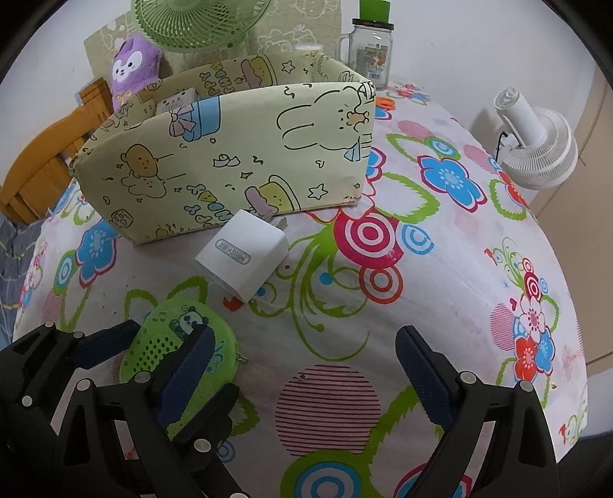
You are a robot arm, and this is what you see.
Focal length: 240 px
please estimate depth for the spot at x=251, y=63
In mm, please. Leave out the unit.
172

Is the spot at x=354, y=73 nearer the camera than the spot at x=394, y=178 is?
yes

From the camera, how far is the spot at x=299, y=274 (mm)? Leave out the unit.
154

